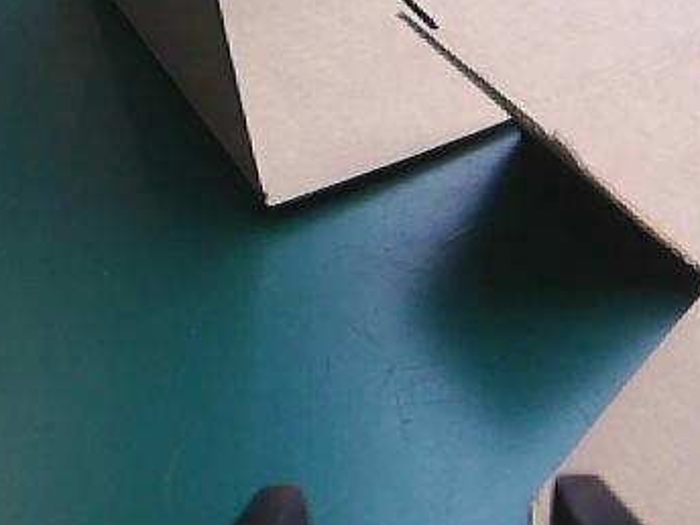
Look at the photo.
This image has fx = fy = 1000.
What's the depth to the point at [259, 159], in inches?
About 14.0 in from the camera.
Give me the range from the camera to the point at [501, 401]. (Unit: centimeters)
Roughly 28.5 cm.
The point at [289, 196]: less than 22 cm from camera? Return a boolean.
False
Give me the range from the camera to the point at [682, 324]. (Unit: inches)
I'd estimate 11.7 in.
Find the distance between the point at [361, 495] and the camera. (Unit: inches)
The depth is 10.6 in.
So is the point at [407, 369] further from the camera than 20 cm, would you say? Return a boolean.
True
